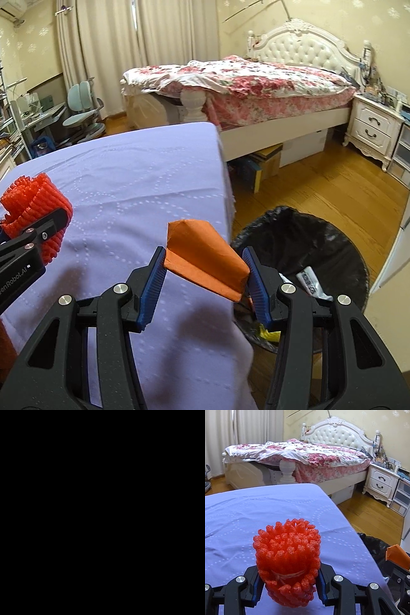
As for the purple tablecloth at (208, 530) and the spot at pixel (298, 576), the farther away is the purple tablecloth at (208, 530).
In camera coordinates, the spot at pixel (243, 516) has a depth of 26 cm.
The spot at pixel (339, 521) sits 27 cm from the camera.
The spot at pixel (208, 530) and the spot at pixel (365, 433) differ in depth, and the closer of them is the spot at pixel (208, 530).
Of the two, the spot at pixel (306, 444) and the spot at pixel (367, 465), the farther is the spot at pixel (306, 444).
